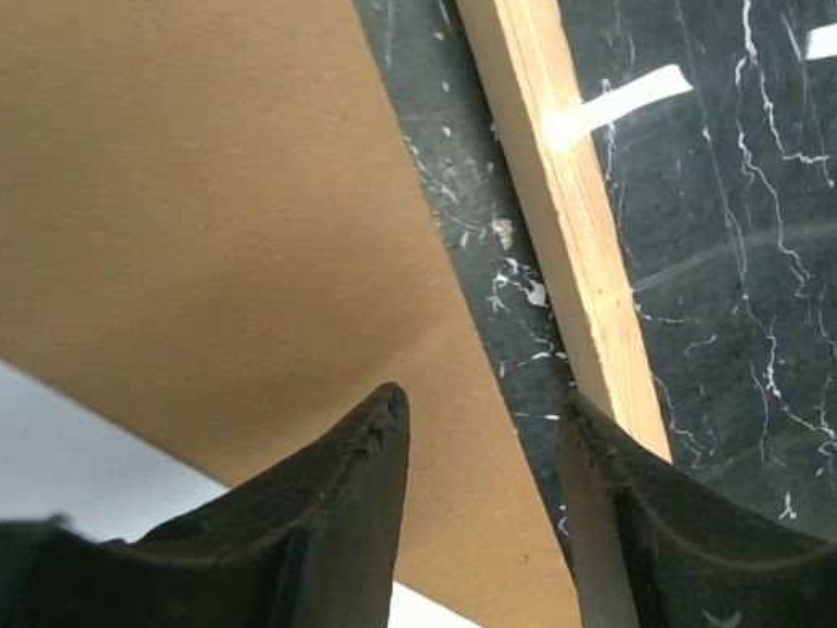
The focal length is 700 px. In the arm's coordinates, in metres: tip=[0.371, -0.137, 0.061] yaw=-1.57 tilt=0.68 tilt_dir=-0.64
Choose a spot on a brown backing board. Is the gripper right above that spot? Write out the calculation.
Brown backing board: at (121, 190)
Where the gripper would land: (419, 340)
Error right in the picture ≈ -0.062 m
Error up in the picture ≈ 0.044 m
Picture right, in the arm's axes = (cos(yaw), sin(yaw)) = (cos(-1.57), sin(-1.57)) = (0.001, -1.000)
Picture up, in the arm's axes = (-sin(yaw), cos(yaw)) = (1.000, 0.001)
Move = error right × picture right + error up × picture up = -0.062 × (0.001, -1.000) + 0.044 × (1.000, 0.001) = (0.044, 0.062) m
New position = tip + move = (0.371, -0.137) + (0.044, 0.062) = (0.415, -0.075) m
Distance to move = √(0.044² + 0.062²) = 0.076 m
Lined up (within 0.02 m)? 0.076 ≥ 0.02, so no
